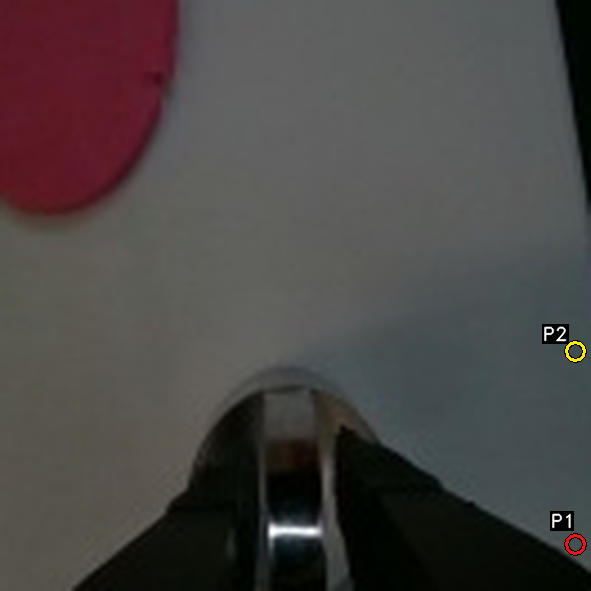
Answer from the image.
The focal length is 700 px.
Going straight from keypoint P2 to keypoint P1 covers 3.5 cm.
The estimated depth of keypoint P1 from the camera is 17.0 cm.
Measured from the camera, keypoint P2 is 16.9 cm away.
